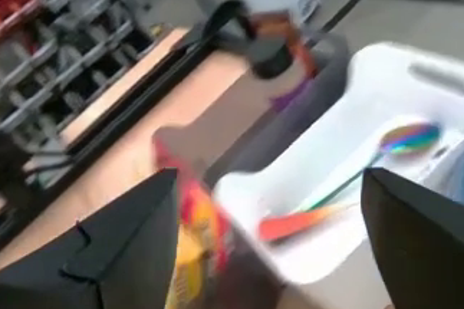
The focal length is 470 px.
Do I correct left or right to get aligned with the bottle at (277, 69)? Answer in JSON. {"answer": "right"}
